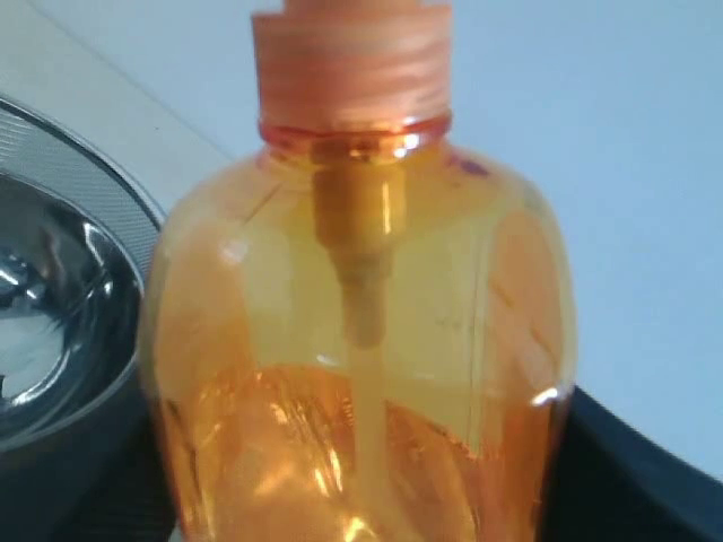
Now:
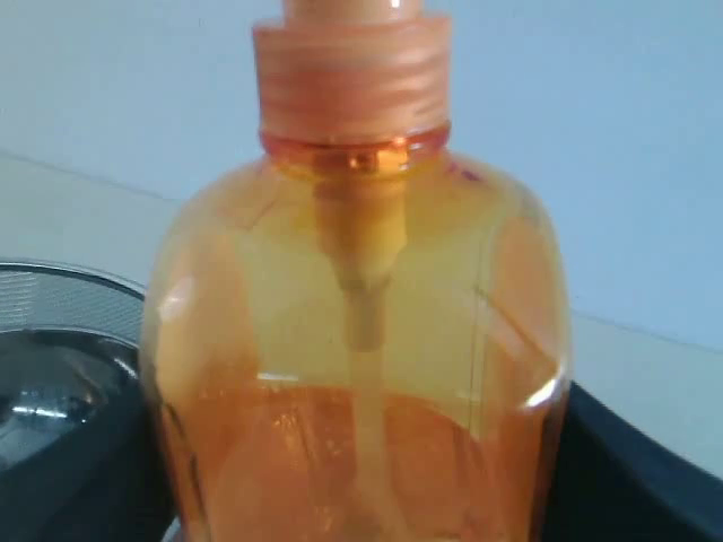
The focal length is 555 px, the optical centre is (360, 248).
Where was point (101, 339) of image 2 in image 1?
[87, 224]
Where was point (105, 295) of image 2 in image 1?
[101, 179]
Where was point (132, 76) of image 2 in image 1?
out of view
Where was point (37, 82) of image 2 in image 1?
out of view
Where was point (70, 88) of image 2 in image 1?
out of view
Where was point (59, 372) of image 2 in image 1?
[29, 236]
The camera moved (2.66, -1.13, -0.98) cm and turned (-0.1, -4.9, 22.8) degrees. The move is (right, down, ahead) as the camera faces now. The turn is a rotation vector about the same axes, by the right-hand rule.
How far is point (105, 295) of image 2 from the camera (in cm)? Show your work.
Match in image 1: (101, 179)
Lens distortion: small
Without the rotation = (101, 179) rotated by (0.1, 4.9, -22.8) degrees = (149, 273)
Shift in x = 149 - 105 = 44 px
Pixels from centre = 149 - 360 = -211 px
Depth = (focal length × move right - pixels from centre × move ahead) / shift = (555 × 2.66 - (-211) × (-0.98)) / 44 = (1476.3 - 206.78) / 44 = 1269.52 / 44 = 28.9 cm
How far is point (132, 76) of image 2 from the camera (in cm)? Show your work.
Match in image 1: out of view, so can't triangulate
Estimated depth ≈ 51.1 cm
